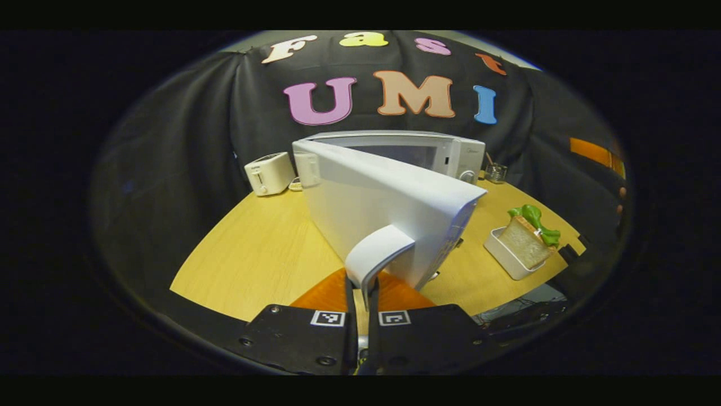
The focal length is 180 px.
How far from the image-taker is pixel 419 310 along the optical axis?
72mm

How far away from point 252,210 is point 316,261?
33.6 centimetres

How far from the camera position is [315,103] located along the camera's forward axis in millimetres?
588

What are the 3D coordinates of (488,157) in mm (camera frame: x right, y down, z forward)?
(632, -282, 701)

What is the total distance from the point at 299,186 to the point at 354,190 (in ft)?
1.695

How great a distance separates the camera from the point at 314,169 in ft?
0.750

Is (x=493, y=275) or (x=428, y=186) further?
(x=493, y=275)

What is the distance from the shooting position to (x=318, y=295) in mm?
96

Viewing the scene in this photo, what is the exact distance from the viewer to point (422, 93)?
0.565 metres

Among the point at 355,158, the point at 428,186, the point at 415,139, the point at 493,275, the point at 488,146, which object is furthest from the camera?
the point at 488,146

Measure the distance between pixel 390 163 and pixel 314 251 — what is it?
0.265 metres

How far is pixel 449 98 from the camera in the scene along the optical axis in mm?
571

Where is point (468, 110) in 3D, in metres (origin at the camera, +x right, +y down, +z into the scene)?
(0.485, -0.496, 0.599)

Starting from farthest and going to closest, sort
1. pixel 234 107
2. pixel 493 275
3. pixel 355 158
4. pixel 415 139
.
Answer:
pixel 234 107, pixel 415 139, pixel 493 275, pixel 355 158

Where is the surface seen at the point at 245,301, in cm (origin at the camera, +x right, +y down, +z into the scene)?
(-19.1, 17.7, 21.0)

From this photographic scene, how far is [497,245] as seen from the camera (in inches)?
10.46

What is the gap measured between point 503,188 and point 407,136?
558mm

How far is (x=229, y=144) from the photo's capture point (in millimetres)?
600

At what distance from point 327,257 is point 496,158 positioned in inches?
38.87

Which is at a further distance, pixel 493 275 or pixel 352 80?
pixel 352 80

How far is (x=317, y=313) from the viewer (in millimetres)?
71

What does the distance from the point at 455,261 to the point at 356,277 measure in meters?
0.254

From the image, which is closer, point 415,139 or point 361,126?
point 415,139
